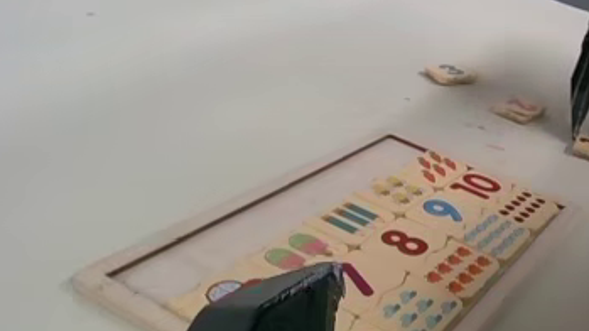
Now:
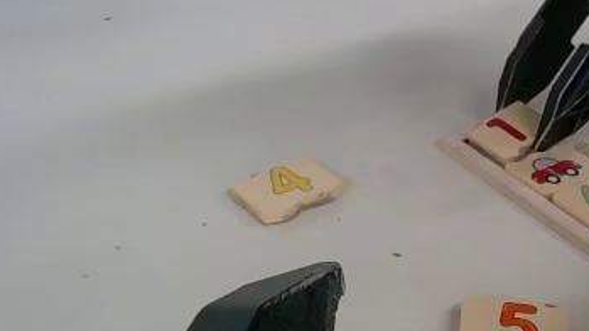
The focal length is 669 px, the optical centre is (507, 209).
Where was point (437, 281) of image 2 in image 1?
out of view
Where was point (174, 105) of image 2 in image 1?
out of view
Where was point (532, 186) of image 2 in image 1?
hidden
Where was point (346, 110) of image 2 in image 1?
out of view
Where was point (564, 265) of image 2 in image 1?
out of view
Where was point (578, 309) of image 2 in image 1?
out of view
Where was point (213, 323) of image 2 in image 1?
on the gripper
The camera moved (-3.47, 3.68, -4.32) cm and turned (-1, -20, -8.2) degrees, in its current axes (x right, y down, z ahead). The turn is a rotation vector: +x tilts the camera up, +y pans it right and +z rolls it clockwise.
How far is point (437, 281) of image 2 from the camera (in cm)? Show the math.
Match in image 1: out of view, so can't triangulate
Depth by eye ≈ 23.5 cm
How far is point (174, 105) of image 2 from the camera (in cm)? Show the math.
Match in image 1: out of view, so can't triangulate
Depth by eye ≈ 30.5 cm
